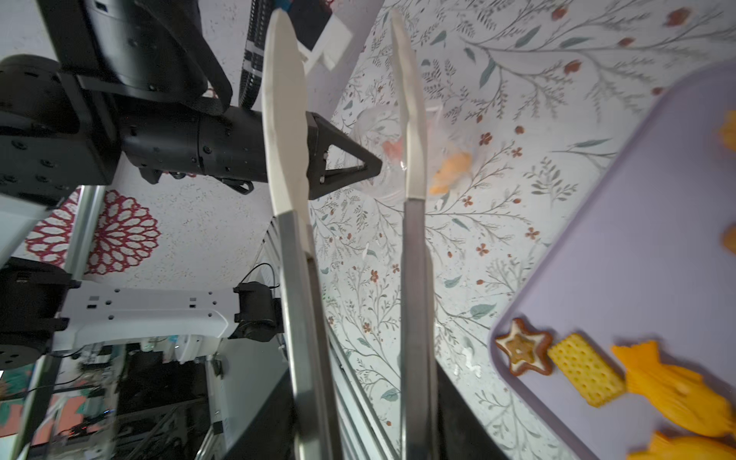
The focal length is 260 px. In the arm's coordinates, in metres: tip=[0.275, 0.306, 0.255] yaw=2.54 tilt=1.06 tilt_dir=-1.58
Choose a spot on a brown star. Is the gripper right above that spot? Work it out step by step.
Brown star: pixel (524, 352)
Going straight down, the gripper lands at: (533, 344)
Error right in the picture ≈ -0.009 m
Error up in the picture ≈ -0.006 m
Picture right, in the arm's axes = (cos(yaw), sin(yaw)) = (cos(2.54), sin(2.54)) = (-0.824, 0.566)
Picture up, in the arm's axes = (-sin(yaw), cos(yaw)) = (-0.566, -0.824)
Move = error right × picture right + error up × picture up = -0.009 × (-0.824, 0.566) + (-0.006) × (-0.566, -0.824) = (0.011, 0.000) m
Target = tip + move = (0.275, 0.306) + (0.011, 0.000) = (0.286, 0.306) m
Distance to move = √(0.011² + 0.000²) = 0.011 m
Lined up (within 0.02 m)? 0.011 < 0.02, so yes
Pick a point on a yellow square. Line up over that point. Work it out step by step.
Yellow square: pixel (585, 369)
Going straight down, the gripper lands at: (533, 344)
Error right in the picture ≈ 0.034 m
Error up in the picture ≈ -0.017 m
Picture right, in the arm's axes = (cos(yaw), sin(yaw)) = (cos(2.54), sin(2.54)) = (-0.824, 0.566)
Picture up, in the arm's axes = (-sin(yaw), cos(yaw)) = (-0.566, -0.824)
Move = error right × picture right + error up × picture up = 0.034 × (-0.824, 0.566) + (-0.017) × (-0.566, -0.824) = (-0.018, 0.033) m
Target = tip + move = (0.275, 0.306) + (-0.018, 0.033) = (0.257, 0.339) m
Distance to move = √((-0.018)² + 0.033²) = 0.038 m
Already lined up (within 0.02 m)? 0.038 ≥ 0.02, so no
